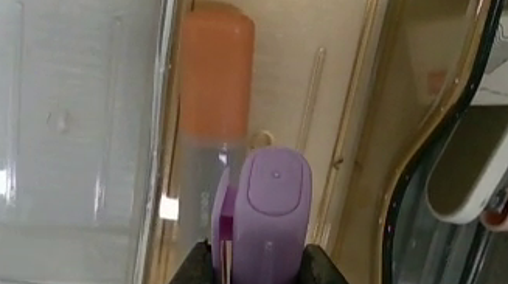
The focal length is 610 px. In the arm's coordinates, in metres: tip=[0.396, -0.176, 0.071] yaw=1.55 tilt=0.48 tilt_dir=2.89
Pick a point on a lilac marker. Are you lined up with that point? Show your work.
Lilac marker: at (274, 193)
Spot straight below the gripper: (257, 257)
Error right in the picture ≈ 0.001 m
Error up in the picture ≈ 0.026 m
Picture right, in the arm's axes = (cos(yaw), sin(yaw)) = (cos(1.55), sin(1.55)) = (0.021, 1.000)
Picture up, in the arm's axes = (-sin(yaw), cos(yaw)) = (-1.000, 0.021)
Move = error right · picture right + error up · picture up = 0.001 · (0.021, 1.000) + 0.026 · (-1.000, 0.021) = (-0.026, 0.002) m
Target = tip + move = (0.396, -0.176) + (-0.026, 0.002) = (0.370, -0.174) m
Length of the move = √((-0.026)² + 0.002²) = 0.026 m
Lined up (within 0.02 m)? 0.026 ≥ 0.02, so no
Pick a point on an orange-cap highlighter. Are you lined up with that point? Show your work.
Orange-cap highlighter: at (218, 33)
Spot straight below the gripper: (257, 257)
Error right in the picture ≈ -0.005 m
Error up in the picture ≈ 0.043 m
Picture right, in the arm's axes = (cos(yaw), sin(yaw)) = (cos(1.55), sin(1.55)) = (0.021, 1.000)
Picture up, in the arm's axes = (-sin(yaw), cos(yaw)) = (-1.000, 0.021)
Move = error right · picture right + error up · picture up = -0.005 · (0.021, 1.000) + 0.043 · (-1.000, 0.021) = (-0.043, -0.004) m
Target = tip + move = (0.396, -0.176) + (-0.043, -0.004) = (0.353, -0.180) m
Length of the move = √((-0.043)² + (-0.004)²) = 0.043 m
Lined up (within 0.02 m)? 0.043 ≥ 0.02, so no
